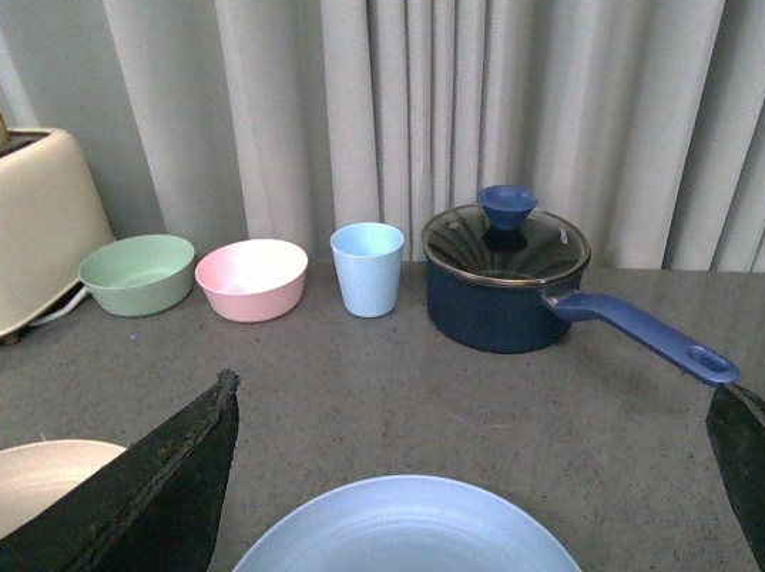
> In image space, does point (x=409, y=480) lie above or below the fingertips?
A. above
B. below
B
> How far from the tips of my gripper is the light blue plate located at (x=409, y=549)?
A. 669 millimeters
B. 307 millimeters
B
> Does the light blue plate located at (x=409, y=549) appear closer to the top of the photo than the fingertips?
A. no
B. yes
A
